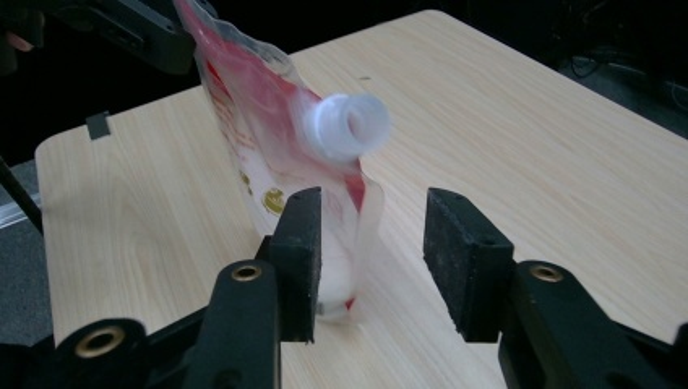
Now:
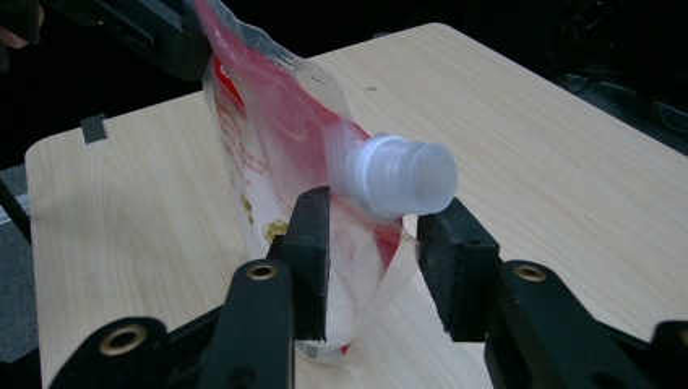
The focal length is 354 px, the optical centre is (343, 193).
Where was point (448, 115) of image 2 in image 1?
[440, 102]
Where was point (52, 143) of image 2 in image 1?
[60, 140]
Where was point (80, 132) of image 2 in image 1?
[85, 129]
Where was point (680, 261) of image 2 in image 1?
[665, 238]
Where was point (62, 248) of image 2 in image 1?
[71, 238]
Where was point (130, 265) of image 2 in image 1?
[134, 252]
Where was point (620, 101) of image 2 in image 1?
[630, 82]
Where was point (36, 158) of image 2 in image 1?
[45, 155]
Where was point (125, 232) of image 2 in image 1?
[129, 222]
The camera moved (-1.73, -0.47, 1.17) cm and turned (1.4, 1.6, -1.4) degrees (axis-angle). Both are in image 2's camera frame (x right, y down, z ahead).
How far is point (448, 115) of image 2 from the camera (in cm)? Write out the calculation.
Match in image 1: (440, 102)
Lens distortion: small
Without the rotation = (440, 102) rotated by (-1.4, -1.6, 1.4) degrees = (431, 114)
Shift in x = 431 - 448 = -17 px
Pixels from centre = 431 - 343 = 88 px
Depth = (focal length * move right - pixels from centre * move ahead) / shift = (354 * (-1.73) - 88 * 1.17) / (-17) = (-612.42 - 102.96) / (-17) = -715.38 / (-17) = 42.1 cm
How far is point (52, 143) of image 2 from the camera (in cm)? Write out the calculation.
Match in image 1: (60, 140)
Lens distortion: small
Without the rotation = (60, 140) rotated by (-1.4, -1.6, 1.4) degrees = (46, 141)
Shift in x = 46 - 52 = -6 px, too small to triangulate
Depth ~ 37.5 cm
